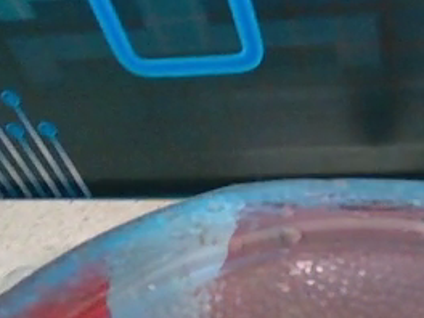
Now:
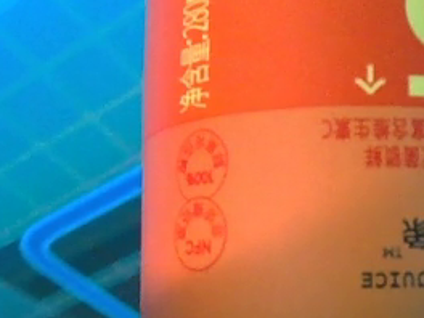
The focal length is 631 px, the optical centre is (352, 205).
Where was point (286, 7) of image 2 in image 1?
out of view
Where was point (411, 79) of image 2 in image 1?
out of view
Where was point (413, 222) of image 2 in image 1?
out of view
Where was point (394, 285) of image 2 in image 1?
out of view
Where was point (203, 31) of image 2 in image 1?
out of view
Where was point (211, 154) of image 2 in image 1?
out of view
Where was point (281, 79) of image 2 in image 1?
out of view
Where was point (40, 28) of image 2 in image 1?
out of view
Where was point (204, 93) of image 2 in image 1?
out of view
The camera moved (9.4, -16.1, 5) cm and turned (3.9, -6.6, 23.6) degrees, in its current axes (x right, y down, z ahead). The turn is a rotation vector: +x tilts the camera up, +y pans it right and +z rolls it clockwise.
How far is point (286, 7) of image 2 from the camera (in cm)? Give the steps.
Match in image 1: out of view, so can't triangulate
Depth ≈ 6.8 cm
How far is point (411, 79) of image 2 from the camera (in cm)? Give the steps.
Match in image 1: out of view, so can't triangulate
Depth ≈ 6.8 cm
